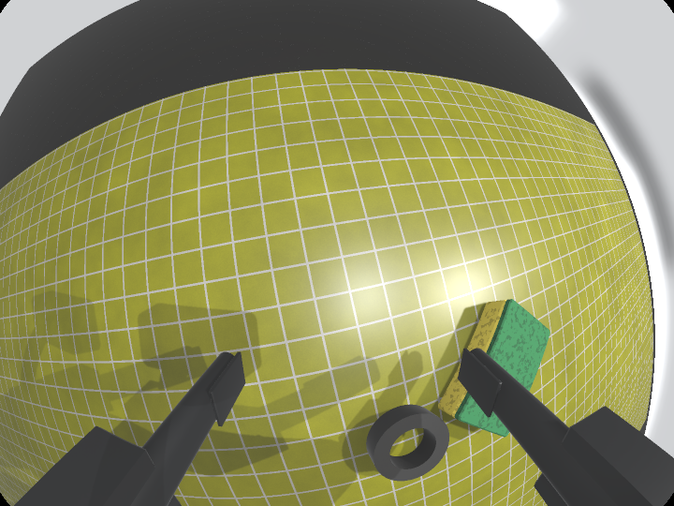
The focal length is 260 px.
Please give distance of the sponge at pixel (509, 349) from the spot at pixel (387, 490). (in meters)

Looks like 0.135m.

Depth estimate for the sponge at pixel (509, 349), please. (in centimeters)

I'd estimate 13.6cm.

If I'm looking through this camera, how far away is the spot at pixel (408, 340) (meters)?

0.158m or so.

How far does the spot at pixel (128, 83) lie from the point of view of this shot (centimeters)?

The camera is 118.0cm from the spot at pixel (128, 83).

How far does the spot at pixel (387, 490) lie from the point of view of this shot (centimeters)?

It's about 12.9cm away.

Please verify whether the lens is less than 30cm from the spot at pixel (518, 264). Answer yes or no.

Yes.

